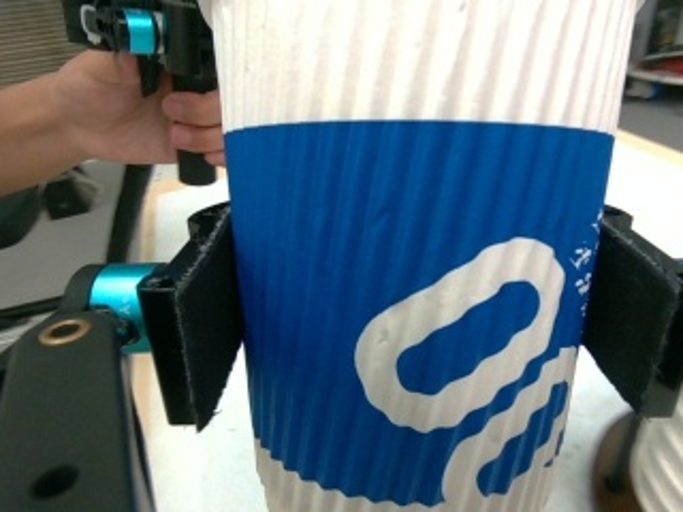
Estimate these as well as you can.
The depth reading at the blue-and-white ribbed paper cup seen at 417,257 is 0.06 m.
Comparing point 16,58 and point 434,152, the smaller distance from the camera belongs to point 434,152.
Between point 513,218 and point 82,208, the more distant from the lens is point 82,208.
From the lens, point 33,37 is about 1.81 m away.
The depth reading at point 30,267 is 1.79 m.
